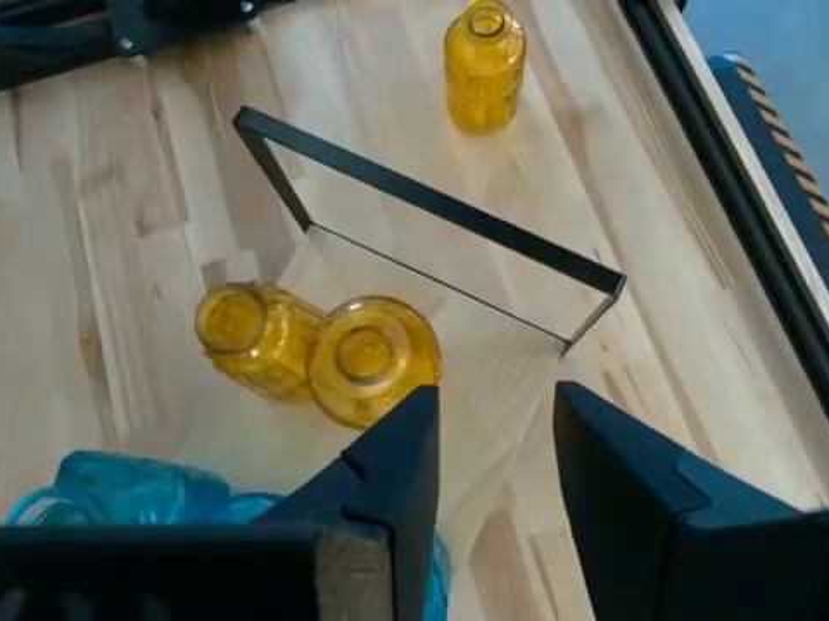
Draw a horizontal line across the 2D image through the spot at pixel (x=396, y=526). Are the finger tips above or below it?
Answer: above
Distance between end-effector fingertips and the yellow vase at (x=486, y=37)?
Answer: 34.2 centimeters
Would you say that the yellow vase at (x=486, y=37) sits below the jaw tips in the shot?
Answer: no
